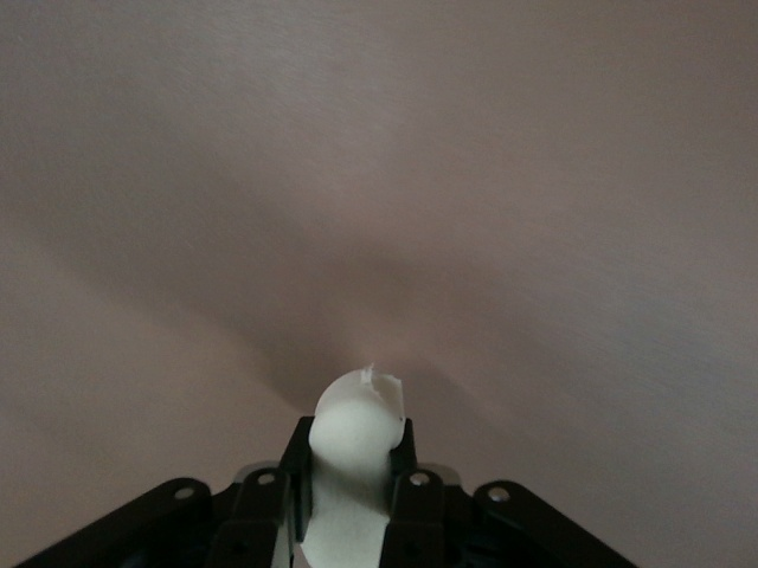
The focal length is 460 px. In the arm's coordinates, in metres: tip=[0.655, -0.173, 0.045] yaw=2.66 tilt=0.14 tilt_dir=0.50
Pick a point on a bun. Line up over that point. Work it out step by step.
Bun: at (357, 414)
Going straight down, the gripper lands at: (353, 462)
Gap right in the picture ≈ 0.006 m
Gap up in the picture ≈ 0.030 m
Picture right, in the arm's axes = (cos(yaw), sin(yaw)) = (cos(2.66), sin(2.66)) = (-0.886, 0.463)
Picture up, in the arm's axes = (-sin(yaw), cos(yaw)) = (-0.463, -0.886)
Move = gap right × picture right + gap up × picture up = 0.006 × (-0.886, 0.463) + 0.030 × (-0.463, -0.886) = (-0.019, -0.024) m
New position = tip + move = (0.655, -0.173) + (-0.019, -0.024) = (0.636, -0.197) m
Distance to move = √((-0.019)² + (-0.024)²) = 0.031 m
Lined up to begin with (within 0.02 m)? 0.031 ≥ 0.02, so no
